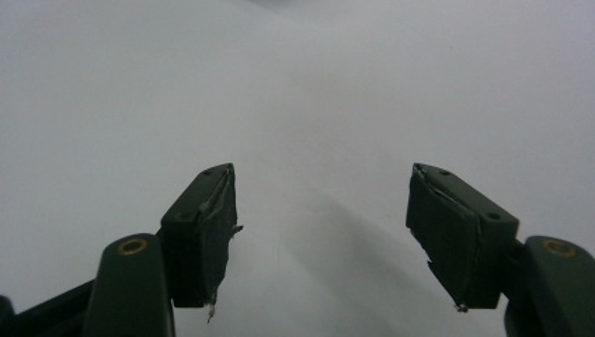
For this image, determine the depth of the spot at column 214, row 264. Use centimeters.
The depth is 7.5 centimeters.
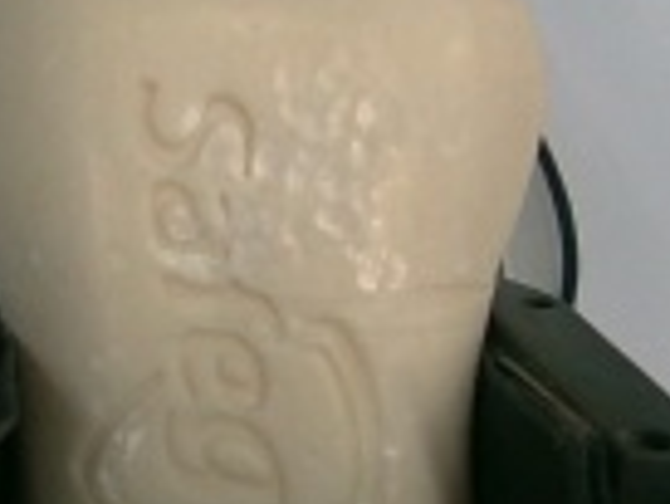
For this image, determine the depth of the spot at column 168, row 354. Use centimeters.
The depth is 7.0 centimeters.
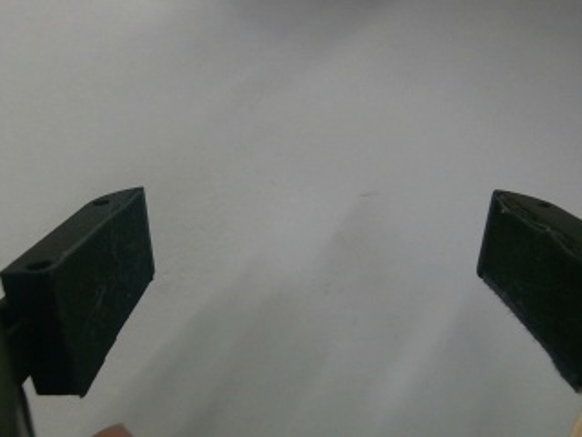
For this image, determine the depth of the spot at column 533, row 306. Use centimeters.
The depth is 8.3 centimeters.
